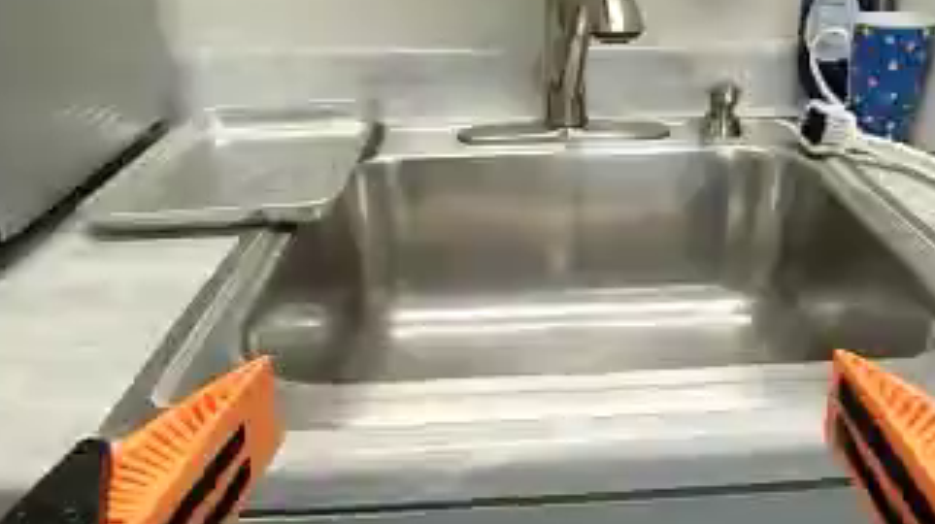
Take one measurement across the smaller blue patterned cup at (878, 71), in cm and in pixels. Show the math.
Actual size ~ 7.8 cm
Opposite edges: (851, 67), (923, 79)
Size in the image = sqrt((923 - 851)**2 + (79 - 67)**2) = 73 px
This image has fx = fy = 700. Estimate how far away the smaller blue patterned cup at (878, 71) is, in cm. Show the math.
Distance = focal length * actual size / size in the image = 700 * 7.8 / 73 = 74.8 cm
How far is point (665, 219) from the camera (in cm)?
85.5
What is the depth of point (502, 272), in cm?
86.0
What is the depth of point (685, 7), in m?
0.914
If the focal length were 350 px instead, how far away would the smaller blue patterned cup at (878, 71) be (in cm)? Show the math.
Distance = focal length * actual size / size in the image = 350 * 7.8 / 73 = 37.4 cm
